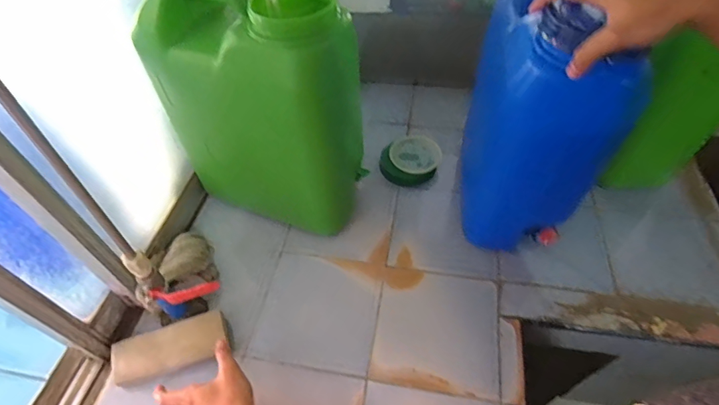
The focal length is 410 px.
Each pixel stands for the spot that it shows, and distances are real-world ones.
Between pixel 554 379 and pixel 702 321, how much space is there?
37.6cm

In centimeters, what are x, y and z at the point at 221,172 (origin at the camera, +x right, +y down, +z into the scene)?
(-25.3, -5.4, 75.4)

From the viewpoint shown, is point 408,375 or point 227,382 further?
point 408,375

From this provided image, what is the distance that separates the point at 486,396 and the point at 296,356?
29.5 cm

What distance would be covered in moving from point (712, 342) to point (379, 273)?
537 millimetres

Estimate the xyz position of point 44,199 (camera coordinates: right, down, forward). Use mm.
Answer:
(-382, -4, 499)

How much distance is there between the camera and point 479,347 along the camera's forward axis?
2.147 feet

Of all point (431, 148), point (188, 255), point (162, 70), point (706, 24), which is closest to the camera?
point (706, 24)

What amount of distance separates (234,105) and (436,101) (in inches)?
24.20

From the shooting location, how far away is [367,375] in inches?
24.73

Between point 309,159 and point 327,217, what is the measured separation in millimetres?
146

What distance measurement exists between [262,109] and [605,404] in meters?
0.980

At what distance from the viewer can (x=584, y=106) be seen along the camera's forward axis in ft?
1.632

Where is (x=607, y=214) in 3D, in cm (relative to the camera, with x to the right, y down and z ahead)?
(49.2, 2.3, 80.7)

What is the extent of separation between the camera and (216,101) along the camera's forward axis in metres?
0.601

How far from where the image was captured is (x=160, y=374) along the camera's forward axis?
2.046 feet

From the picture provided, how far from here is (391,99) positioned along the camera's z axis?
3.410 feet

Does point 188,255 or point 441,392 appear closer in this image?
point 441,392

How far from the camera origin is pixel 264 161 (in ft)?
2.210

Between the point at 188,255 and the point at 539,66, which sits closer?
the point at 539,66

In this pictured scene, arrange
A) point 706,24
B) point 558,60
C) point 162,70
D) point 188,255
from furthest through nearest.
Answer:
point 188,255 > point 162,70 > point 558,60 > point 706,24

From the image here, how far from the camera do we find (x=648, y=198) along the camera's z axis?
811 mm

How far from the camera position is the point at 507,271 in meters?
0.731
